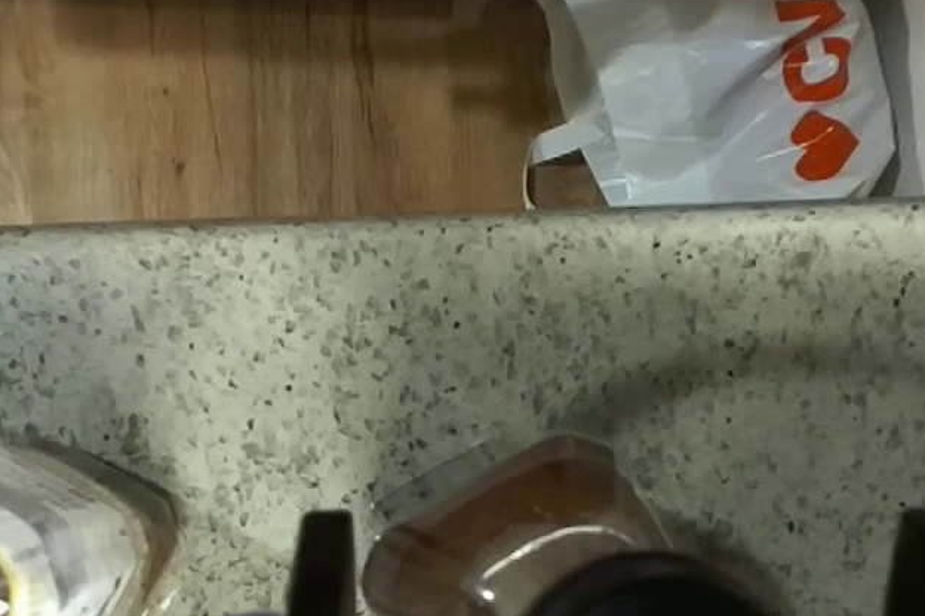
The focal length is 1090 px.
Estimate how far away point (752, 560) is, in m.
0.359
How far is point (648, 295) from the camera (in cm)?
35.5
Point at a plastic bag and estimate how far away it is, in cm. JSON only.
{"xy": [710, 33], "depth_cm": 99.5}
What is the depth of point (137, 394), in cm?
34.1
